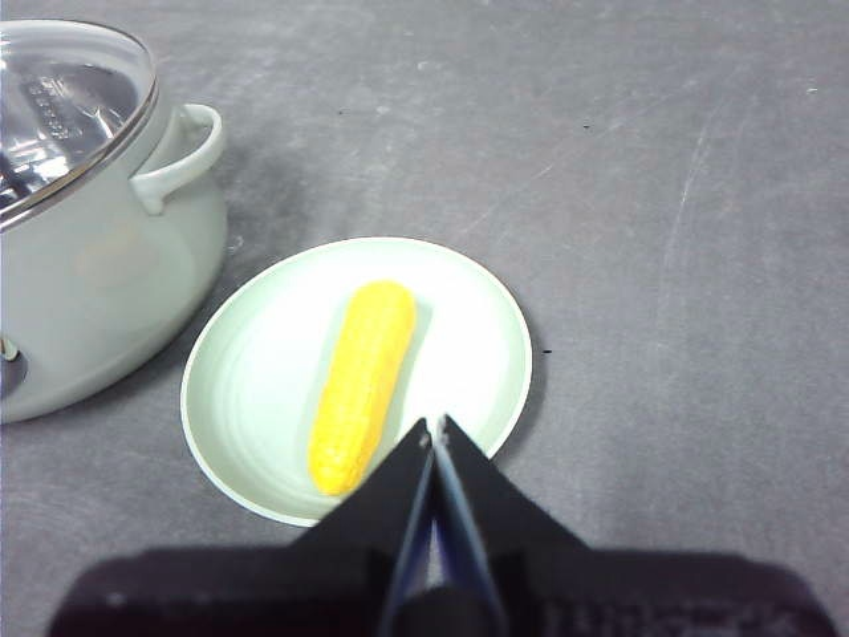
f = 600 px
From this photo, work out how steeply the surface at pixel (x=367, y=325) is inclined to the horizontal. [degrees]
3

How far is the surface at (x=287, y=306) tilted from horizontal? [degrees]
24

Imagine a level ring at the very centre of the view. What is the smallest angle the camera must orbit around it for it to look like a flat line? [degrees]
50

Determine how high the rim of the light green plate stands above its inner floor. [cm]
2.1

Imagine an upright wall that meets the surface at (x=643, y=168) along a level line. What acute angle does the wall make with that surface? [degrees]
90

